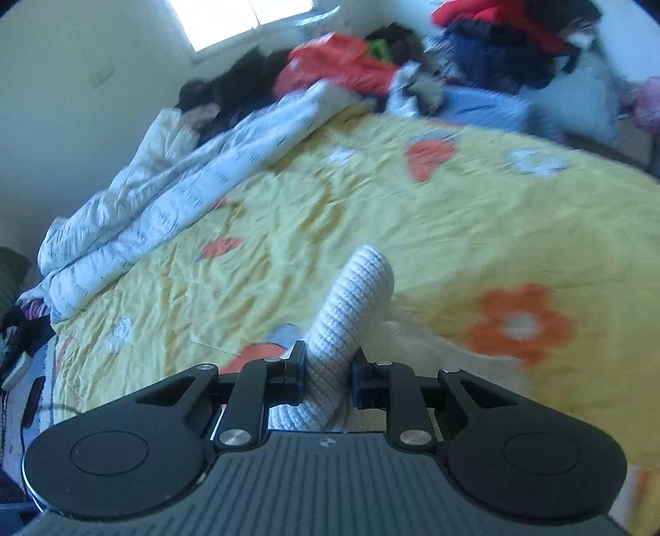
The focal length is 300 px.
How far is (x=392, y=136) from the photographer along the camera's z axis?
0.565m

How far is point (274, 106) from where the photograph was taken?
2.370 ft

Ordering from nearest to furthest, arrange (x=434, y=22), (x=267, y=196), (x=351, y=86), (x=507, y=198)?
1. (x=507, y=198)
2. (x=267, y=196)
3. (x=351, y=86)
4. (x=434, y=22)

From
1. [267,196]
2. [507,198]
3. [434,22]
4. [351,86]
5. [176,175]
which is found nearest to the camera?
[507,198]

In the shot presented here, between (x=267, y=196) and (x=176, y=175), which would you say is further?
(x=176, y=175)

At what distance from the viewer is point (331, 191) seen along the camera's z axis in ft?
1.570

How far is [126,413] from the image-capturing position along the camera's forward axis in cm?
5.6

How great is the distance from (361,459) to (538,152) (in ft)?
1.809

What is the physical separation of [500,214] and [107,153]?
83.25 inches

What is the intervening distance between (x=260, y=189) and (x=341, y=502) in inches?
21.93

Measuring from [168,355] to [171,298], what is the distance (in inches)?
4.28

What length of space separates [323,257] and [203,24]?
7.023ft

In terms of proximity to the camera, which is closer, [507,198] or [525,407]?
[525,407]

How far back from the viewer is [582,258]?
0.256 meters

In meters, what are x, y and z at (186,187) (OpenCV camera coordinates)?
(-0.290, -0.184, 0.582)

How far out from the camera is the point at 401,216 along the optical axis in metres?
0.398

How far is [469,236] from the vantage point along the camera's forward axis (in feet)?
1.110

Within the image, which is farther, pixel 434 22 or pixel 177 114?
pixel 434 22

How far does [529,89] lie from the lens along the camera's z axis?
3.364ft

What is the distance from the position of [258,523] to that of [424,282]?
0.308 meters

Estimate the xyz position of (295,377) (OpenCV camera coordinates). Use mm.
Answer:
(-9, 31, 89)

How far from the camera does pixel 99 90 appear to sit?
1276 mm

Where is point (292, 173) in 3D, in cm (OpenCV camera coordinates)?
(-5.8, -18.3, 53.3)
